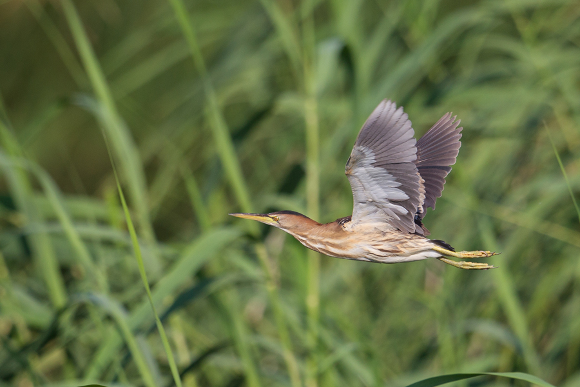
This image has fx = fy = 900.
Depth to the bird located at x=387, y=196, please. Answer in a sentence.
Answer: Seen from the camera, the bird located at x=387, y=196 lies at a depth of 134 cm.
